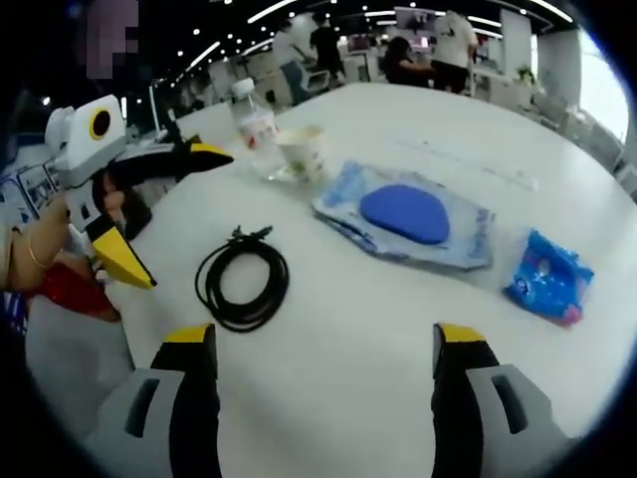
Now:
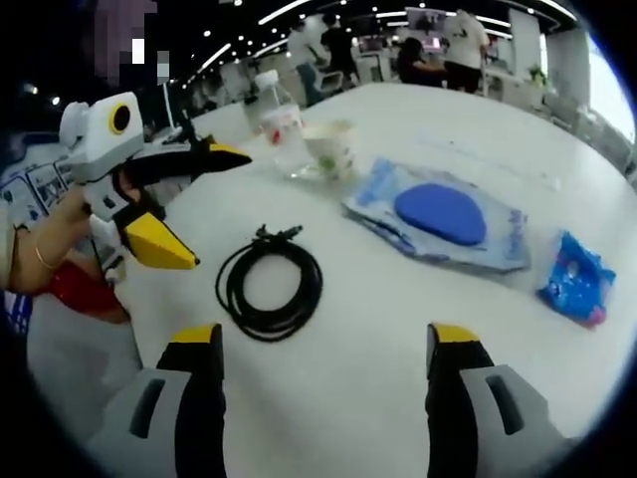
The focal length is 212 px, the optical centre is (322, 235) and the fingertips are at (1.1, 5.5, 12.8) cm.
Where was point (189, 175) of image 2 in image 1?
[173, 176]
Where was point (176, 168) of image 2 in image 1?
[161, 169]
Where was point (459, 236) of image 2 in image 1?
[422, 235]
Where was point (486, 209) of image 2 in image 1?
[451, 209]
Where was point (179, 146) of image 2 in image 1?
[163, 147]
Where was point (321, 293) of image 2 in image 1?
[288, 289]
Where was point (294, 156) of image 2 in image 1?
[270, 159]
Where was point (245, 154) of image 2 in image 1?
[227, 154]
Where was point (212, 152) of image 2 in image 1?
[194, 153]
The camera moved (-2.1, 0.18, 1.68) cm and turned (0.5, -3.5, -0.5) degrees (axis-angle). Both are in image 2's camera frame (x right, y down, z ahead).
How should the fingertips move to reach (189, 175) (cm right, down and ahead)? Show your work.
Match in image 1: (173, 176)
Lens distortion: too large to triangulate
Estimated depth ≈ 18.3 cm
Right of the camera ≈ -13.9 cm
Down from the camera ≈ -6.2 cm
Offset = (right, down, depth) − fingertips = (-13.9, -6.2, 18.3) − (1.1, 5.5, 12.8) = (-15.0, -11.7, 5.5) cm
Between the fingers? no
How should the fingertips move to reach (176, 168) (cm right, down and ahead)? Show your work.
Match in image 1: (161, 169)
Lens distortion: too large to triangulate
Estimated depth ≈ 16.9 cm
Right of the camera ≈ -14.8 cm
Down from the camera ≈ -6.7 cm
Offset = (right, down, depth) − fingertips = (-14.8, -6.7, 16.9) − (1.1, 5.5, 12.8) = (-15.9, -12.2, 4.1) cm
Between the fingers? no
